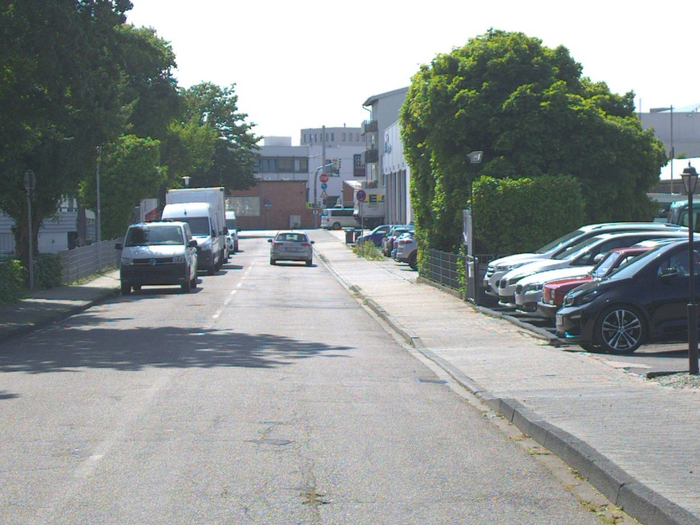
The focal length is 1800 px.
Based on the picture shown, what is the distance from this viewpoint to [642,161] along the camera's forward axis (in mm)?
42942

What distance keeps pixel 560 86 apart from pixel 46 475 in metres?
31.8

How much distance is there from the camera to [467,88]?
140ft

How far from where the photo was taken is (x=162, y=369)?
71.3 ft

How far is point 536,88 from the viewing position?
42.2 m

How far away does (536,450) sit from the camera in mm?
13762

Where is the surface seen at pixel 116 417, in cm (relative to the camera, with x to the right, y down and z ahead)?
(-206, 136, 1593)

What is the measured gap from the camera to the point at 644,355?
25.1 metres

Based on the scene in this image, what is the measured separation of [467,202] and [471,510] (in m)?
33.5

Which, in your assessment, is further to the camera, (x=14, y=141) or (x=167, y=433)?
(x=14, y=141)

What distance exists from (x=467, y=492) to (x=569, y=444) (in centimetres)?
227

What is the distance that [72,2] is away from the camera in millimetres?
32028

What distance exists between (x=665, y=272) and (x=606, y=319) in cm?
106

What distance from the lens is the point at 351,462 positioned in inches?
502

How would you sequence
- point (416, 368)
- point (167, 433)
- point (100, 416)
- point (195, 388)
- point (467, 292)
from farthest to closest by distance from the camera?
1. point (467, 292)
2. point (416, 368)
3. point (195, 388)
4. point (100, 416)
5. point (167, 433)

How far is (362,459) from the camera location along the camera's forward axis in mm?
12898

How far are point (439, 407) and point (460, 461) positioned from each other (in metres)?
4.42

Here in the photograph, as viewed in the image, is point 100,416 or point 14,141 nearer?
point 100,416

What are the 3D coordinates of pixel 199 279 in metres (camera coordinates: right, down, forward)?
(-4.13, 0.46, 49.30)

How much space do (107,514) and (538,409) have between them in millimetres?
6613

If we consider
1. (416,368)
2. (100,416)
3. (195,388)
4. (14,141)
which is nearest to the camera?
(100,416)

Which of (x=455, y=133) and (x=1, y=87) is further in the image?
(x=455, y=133)

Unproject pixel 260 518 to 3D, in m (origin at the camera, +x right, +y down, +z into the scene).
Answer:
(-0.50, 1.41, 9.97)
